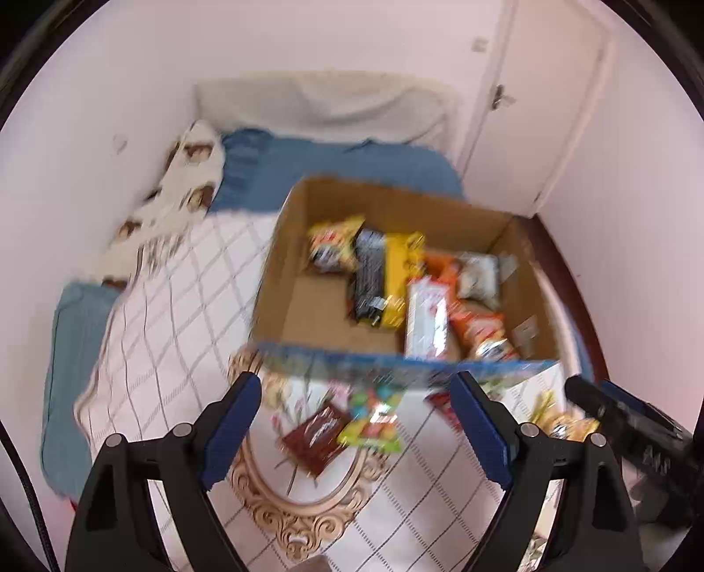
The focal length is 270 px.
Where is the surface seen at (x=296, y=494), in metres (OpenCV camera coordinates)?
(-0.066, 0.225, 0.243)

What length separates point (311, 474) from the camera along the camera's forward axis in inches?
10.14

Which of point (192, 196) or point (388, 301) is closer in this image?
point (388, 301)

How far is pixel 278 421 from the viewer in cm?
28.0

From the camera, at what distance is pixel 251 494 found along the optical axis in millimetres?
234

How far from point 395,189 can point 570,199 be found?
2.022 metres

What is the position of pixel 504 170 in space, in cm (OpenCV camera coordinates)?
(109.0, -93.0, 159.9)

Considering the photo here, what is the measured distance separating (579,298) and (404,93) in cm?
183.2

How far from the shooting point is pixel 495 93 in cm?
111.6

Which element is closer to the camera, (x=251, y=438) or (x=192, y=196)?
(x=251, y=438)

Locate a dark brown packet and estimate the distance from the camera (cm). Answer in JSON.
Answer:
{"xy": [317, 433], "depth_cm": 27.9}

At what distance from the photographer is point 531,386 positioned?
319mm

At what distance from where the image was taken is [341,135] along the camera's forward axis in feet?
4.391

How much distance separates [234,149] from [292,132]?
35.6 cm

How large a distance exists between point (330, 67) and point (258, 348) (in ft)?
4.933

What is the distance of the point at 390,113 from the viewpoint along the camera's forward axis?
123.6 cm

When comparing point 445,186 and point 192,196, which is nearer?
point 192,196

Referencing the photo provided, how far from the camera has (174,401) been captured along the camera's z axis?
272 mm
